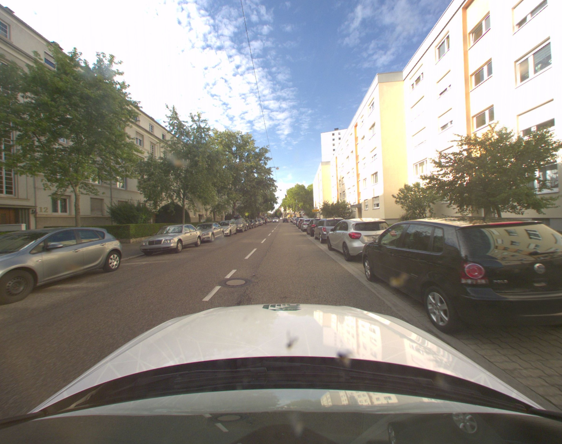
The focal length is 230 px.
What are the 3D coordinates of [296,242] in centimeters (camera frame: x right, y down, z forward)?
(95, 128, 1450)

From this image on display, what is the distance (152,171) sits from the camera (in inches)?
806

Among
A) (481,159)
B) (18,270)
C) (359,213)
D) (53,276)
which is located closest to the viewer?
(18,270)

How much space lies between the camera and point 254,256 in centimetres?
913

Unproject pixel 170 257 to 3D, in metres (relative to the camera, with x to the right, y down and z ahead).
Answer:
(-4.57, 1.44, 9.46)

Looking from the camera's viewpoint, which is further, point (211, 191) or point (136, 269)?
point (211, 191)

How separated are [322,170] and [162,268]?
191 feet

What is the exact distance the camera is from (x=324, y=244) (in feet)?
43.4

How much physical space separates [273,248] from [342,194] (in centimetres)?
3765

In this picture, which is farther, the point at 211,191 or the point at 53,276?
the point at 211,191

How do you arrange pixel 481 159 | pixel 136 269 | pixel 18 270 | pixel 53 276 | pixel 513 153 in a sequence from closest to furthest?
pixel 18 270 → pixel 53 276 → pixel 136 269 → pixel 513 153 → pixel 481 159

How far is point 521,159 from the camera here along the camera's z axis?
8542 millimetres

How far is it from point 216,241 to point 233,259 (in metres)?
8.95

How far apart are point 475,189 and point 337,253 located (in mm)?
6320

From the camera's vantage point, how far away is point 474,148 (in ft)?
34.0

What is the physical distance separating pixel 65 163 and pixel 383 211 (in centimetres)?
2482

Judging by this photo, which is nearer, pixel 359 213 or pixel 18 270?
pixel 18 270

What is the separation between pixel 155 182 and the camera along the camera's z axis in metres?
20.8

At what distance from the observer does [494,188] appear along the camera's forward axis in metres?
9.34

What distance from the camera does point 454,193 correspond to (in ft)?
32.4

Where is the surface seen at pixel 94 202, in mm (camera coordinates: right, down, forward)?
(-18343, -1893, 22217)

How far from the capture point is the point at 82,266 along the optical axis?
20.3ft

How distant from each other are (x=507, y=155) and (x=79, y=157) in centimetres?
1792
